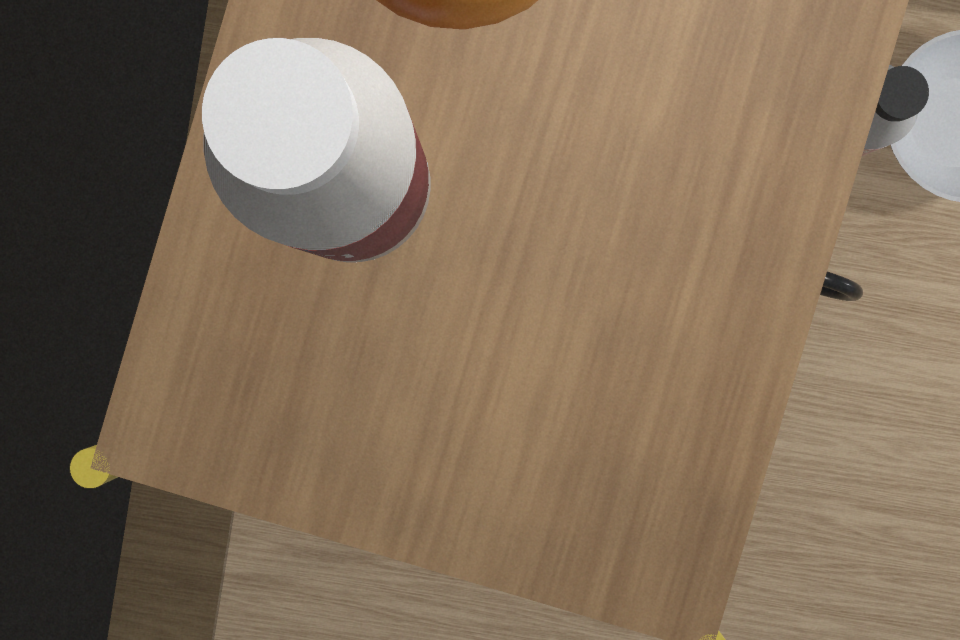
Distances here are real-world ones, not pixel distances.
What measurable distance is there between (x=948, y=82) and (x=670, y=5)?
21.71 inches

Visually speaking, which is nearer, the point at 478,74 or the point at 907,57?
the point at 478,74

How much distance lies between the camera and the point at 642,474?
0.407 m

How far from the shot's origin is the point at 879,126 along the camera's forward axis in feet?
2.505

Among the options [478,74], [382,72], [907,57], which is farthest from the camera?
[907,57]

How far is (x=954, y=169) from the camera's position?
2.908 feet

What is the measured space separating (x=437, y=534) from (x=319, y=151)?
0.181m

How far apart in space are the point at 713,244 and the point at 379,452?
0.123 meters

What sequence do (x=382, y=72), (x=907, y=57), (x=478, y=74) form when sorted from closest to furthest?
1. (x=382, y=72)
2. (x=478, y=74)
3. (x=907, y=57)

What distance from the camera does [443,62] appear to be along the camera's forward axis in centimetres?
40.6

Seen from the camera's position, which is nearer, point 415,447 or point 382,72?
point 382,72

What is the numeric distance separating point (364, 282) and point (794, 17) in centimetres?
15.8

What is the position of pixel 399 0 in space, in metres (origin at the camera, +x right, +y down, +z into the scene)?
(-0.022, -0.089, 0.361)

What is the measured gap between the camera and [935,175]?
2.888ft

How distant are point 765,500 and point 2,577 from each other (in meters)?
0.834

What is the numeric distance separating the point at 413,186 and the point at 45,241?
1065 mm

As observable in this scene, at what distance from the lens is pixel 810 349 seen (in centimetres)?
89.3

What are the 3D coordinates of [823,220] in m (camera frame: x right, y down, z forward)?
(0.107, -0.031, 0.406)

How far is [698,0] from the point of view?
1.329 feet

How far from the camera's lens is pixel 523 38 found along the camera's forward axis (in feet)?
1.330

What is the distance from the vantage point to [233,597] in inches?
35.26

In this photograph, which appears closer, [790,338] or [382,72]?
[382,72]

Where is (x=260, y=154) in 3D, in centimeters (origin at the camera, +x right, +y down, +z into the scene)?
(-4.4, -3.3, 25.8)
